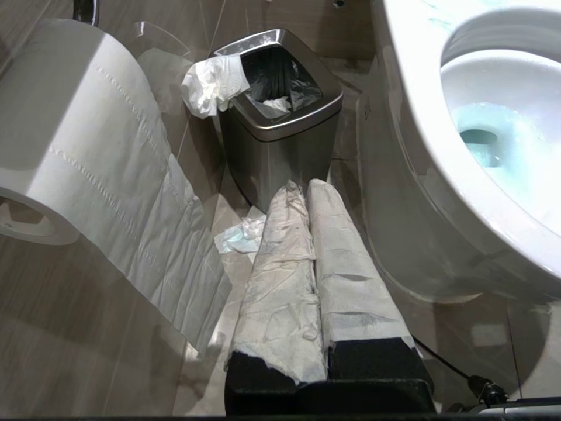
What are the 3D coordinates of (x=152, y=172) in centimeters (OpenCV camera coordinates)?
(-8.0, -2.4, 23.6)

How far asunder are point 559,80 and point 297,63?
0.410 meters

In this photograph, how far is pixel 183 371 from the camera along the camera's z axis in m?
0.689

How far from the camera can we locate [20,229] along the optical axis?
18.3 centimetres

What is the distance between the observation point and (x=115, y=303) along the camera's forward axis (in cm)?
42.8

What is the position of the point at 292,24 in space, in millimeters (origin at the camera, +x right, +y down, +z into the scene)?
(33, -511, 1048)

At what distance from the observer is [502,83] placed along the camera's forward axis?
61.6cm

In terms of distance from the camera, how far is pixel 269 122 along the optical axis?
59.0cm

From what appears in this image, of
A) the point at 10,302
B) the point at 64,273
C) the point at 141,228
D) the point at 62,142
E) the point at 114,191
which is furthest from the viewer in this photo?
the point at 64,273

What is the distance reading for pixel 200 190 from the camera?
733 millimetres

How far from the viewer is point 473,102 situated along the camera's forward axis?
0.634 m

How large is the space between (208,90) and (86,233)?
0.475 m

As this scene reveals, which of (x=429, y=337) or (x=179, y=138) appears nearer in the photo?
(x=179, y=138)

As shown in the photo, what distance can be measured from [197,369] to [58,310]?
16.47 inches

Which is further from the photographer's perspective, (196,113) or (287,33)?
(287,33)

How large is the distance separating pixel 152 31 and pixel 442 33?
1.227ft

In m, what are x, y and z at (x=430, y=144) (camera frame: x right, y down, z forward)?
(0.163, -0.072, 0.417)

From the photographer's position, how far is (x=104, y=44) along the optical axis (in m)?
0.187

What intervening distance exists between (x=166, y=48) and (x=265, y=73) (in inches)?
10.69

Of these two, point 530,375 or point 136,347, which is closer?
point 136,347

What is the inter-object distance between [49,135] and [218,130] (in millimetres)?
653

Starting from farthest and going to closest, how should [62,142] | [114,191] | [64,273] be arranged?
[64,273]
[114,191]
[62,142]

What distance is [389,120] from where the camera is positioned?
0.517 metres
